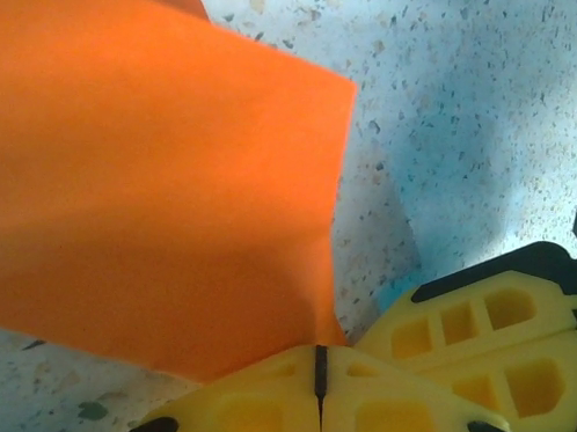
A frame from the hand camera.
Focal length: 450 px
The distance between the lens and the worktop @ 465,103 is 5.5 inches.
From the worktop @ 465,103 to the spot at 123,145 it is 4.4 inches.
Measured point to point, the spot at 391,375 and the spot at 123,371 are 1.8 inches apart.
